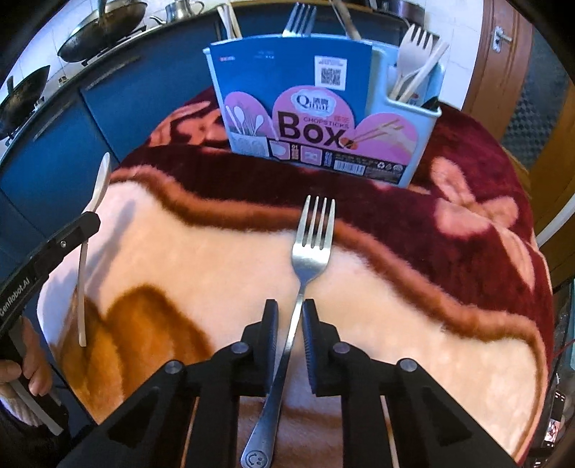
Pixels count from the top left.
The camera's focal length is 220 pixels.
depth to the plush blanket at (449,223)	15 centimeters
far object the point at (323,201) vs the point at (419,342)	the point at (323,201)
the light blue utensil box at (316,119) camera range	14 centimeters
the metal fork at (312,241) depth from viewpoint	14 centimeters
measured depth of the point at (264,437)	9 centimeters
distance camera to the point at (313,165)	19 centimeters
